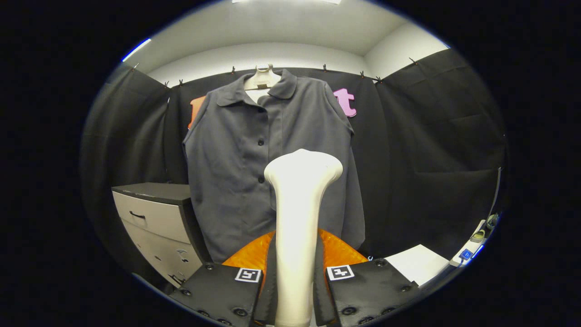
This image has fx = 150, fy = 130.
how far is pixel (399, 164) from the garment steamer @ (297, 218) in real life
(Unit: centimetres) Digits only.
115.2

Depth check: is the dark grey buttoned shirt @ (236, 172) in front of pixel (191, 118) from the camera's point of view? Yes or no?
yes

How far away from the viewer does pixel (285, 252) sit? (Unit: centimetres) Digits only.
9.4

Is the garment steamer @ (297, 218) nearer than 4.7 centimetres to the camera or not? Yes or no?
no

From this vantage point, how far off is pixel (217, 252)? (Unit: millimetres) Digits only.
297

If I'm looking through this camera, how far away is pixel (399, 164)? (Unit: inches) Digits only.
36.8

